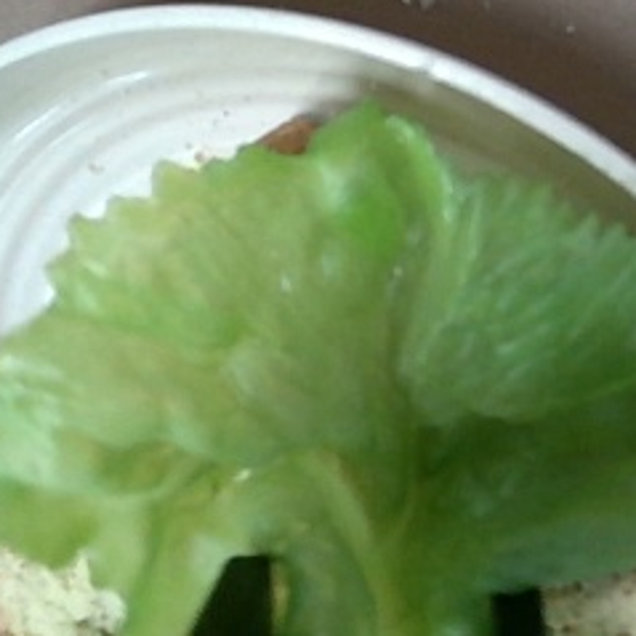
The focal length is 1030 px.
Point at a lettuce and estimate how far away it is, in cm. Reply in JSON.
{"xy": [357, 360], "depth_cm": 13.6}
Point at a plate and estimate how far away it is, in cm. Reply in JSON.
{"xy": [51, 126], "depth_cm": 17.0}
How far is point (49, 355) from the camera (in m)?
0.140
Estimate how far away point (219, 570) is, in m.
0.147
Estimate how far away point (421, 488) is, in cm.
13.7
